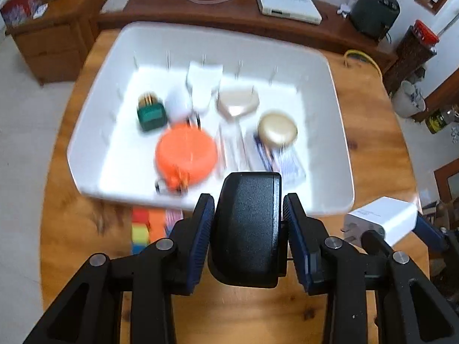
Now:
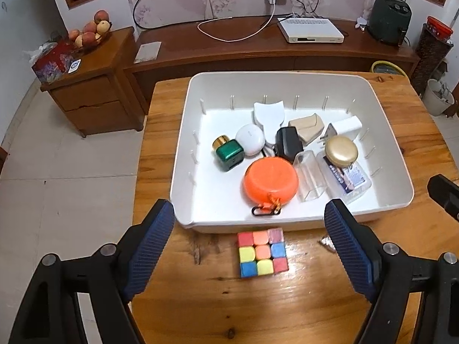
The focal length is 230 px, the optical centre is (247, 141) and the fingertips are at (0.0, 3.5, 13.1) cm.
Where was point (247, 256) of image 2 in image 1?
[140, 235]
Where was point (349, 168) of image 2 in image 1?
[280, 153]
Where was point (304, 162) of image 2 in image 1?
[230, 138]
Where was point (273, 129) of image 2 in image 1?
[204, 95]
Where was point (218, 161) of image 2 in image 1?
[138, 122]
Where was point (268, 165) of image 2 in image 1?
[182, 135]
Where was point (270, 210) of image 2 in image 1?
[175, 187]
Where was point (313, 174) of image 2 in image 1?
[238, 154]
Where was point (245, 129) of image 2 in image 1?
[173, 91]
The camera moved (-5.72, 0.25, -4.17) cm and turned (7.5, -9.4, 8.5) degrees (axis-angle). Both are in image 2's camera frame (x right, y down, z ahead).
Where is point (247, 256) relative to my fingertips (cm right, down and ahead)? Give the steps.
Match in image 1: (140, 235)
Lens distortion: too large to triangulate
Estimated depth: about 23.7 cm
Right of the camera: about 0.0 cm
Down from the camera: about 13.0 cm
Offset = (right, down, depth) - fingertips = (0.0, 13.0, 23.7) - (0.0, 3.5, 13.1) = (0.0, 9.5, 10.6) cm
Between the fingers? no
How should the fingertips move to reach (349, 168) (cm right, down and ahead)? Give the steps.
Match in image 1: (280, 153)
Lens distortion: too large to triangulate
Estimated depth: about 32.0 cm
Right of the camera: about 15.3 cm
Down from the camera: about 4.1 cm
Offset = (right, down, depth) - fingertips = (15.3, 4.1, 32.0) - (0.0, 3.5, 13.1) = (15.3, 0.6, 18.9) cm
Between the fingers? no
